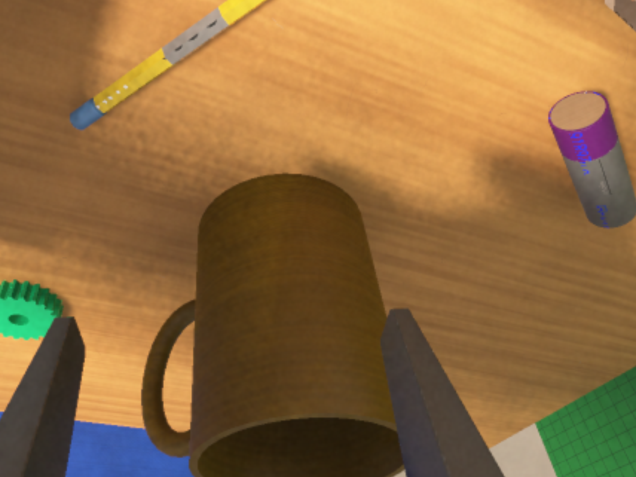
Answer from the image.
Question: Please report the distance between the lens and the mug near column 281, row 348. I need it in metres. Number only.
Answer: 0.184

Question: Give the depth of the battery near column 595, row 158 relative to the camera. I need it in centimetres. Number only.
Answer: 23.0

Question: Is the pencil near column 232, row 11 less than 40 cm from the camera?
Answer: Yes.

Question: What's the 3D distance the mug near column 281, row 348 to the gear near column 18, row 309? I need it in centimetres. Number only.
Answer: 17.2

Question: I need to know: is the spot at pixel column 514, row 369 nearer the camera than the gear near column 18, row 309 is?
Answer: No.

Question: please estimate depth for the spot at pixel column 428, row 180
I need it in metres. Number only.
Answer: 0.257

